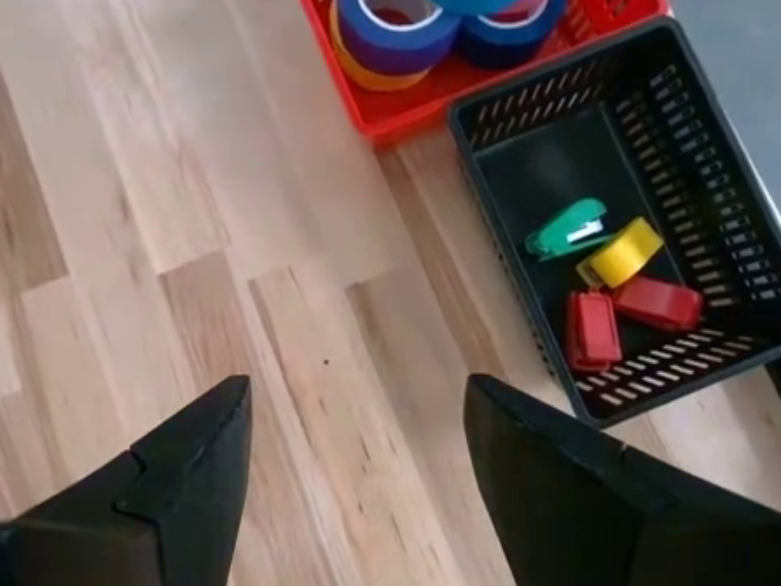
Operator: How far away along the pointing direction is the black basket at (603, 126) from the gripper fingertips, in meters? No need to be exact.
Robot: The black basket at (603, 126): 0.21 meters.
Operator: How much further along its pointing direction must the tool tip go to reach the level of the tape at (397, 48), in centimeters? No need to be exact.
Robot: 19 centimeters.
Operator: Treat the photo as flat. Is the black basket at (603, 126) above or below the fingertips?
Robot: In the photo, the black basket at (603, 126) is above the fingertips.
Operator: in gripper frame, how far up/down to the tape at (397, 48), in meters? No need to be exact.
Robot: The up/down offset of the tape at (397, 48) from the tool axis, in the end effector's frame, is 0.07 meters up.
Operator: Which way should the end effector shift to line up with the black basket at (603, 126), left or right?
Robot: I'm going with right.
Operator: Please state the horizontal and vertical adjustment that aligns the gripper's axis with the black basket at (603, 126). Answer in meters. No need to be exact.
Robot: The gripper should go 0.14 meters right and 0.04 meters up.
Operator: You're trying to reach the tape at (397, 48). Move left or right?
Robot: I'm going with right.
